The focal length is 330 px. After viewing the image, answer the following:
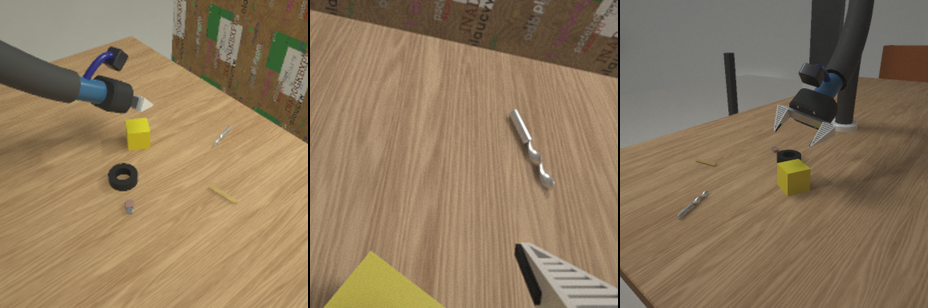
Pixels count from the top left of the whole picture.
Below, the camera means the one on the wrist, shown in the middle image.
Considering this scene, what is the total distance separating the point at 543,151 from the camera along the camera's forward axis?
30.4cm

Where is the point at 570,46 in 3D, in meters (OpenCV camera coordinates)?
(0.189, -0.194, 0.611)

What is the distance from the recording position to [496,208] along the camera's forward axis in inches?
9.94

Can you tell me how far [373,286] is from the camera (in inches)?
5.80

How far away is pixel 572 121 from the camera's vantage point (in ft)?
1.12

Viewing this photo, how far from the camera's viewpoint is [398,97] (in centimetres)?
29.6

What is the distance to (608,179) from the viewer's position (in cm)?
30.5

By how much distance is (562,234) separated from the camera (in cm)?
25.5

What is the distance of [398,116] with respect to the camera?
0.925 feet

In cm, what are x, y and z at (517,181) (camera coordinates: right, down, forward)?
(4.2, 2.2, 27.4)

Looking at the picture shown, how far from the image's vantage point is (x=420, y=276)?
0.675 ft
